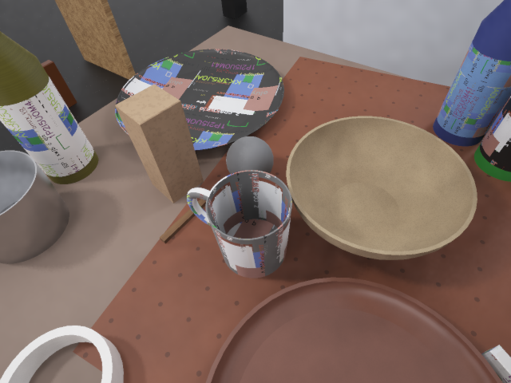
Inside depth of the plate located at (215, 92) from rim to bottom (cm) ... 1.6 cm
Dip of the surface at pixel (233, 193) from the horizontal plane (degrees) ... 88 degrees
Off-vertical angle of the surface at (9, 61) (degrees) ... 26 degrees
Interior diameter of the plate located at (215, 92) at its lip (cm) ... 25.5 cm
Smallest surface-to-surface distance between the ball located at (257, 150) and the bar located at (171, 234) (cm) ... 4.3 cm
